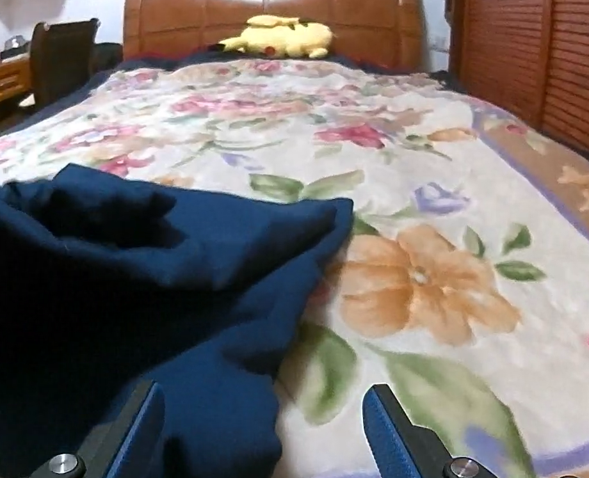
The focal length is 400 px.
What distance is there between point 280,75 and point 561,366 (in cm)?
139.7

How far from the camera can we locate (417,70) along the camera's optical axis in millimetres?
1745

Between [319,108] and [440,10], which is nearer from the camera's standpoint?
[319,108]

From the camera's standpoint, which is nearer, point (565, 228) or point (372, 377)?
point (372, 377)

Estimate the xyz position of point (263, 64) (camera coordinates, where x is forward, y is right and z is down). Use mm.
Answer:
(1505, -114, -717)

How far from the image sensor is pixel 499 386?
202 millimetres

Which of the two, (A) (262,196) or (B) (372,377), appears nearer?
(B) (372,377)

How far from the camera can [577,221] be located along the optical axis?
1.227ft

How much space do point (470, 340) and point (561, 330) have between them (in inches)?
3.37

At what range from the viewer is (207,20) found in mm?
1680

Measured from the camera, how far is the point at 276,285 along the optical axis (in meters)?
0.23

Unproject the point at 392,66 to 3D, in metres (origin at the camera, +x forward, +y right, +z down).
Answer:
(1.724, 0.477, -0.833)

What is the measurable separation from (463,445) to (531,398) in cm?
6.7

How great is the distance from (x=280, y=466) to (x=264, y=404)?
0.176ft

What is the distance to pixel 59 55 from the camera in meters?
1.22

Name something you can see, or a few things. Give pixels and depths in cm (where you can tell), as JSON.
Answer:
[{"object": "navy garment", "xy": [69, 297]}, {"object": "bed", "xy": [434, 258], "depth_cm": 33.0}]

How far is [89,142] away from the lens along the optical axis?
68.6 centimetres

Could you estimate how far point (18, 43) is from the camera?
1.70m
